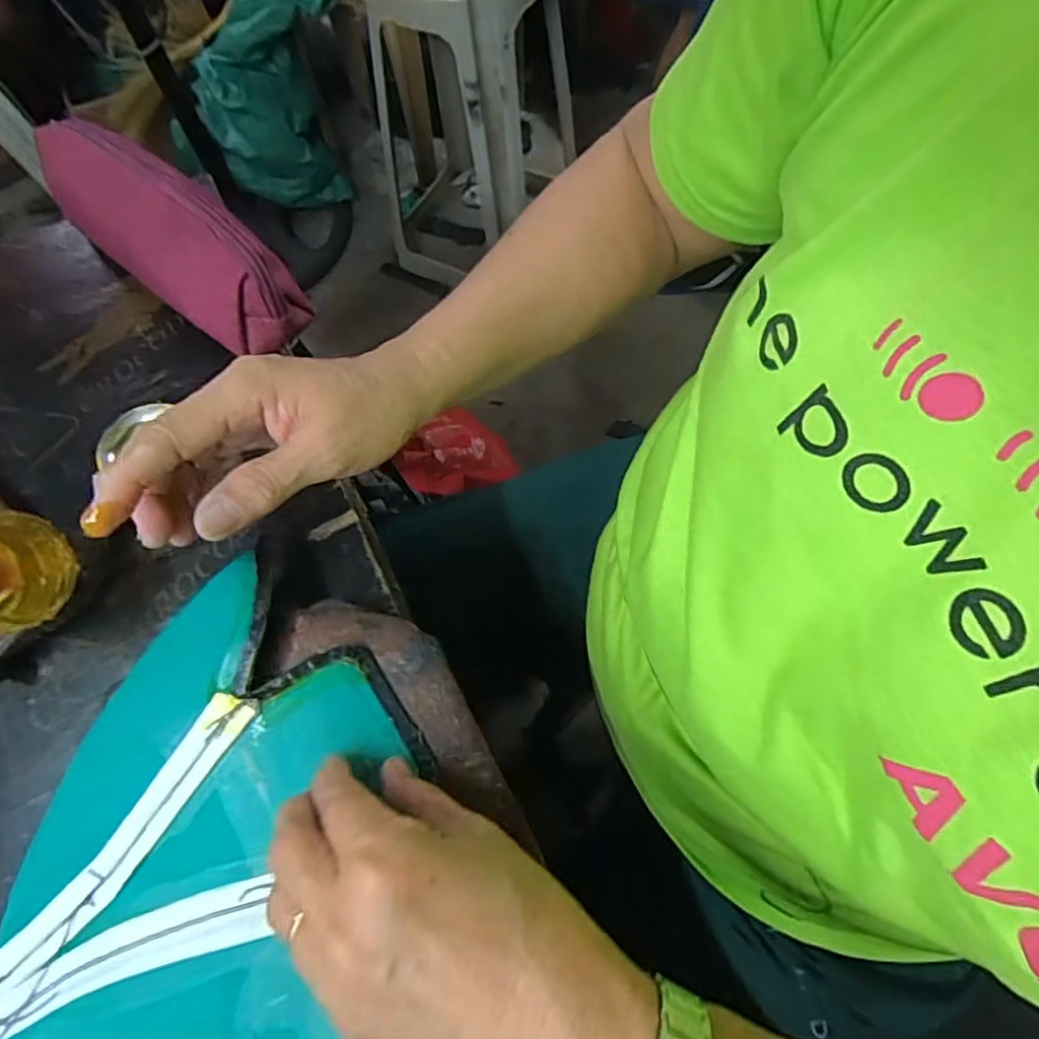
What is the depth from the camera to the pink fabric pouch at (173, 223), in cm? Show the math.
Edges: (40, 126), (298, 336)
Real span parallel to the image plane: about 21.8 cm
Span in the image = sqrt((298 - 40)^2 + (336 - 126)^2) = 333 px
Focal length: about 630 px
Depth = focal length * real span / span in the image = 630 * 21.8 / 333 = 41.2 cm
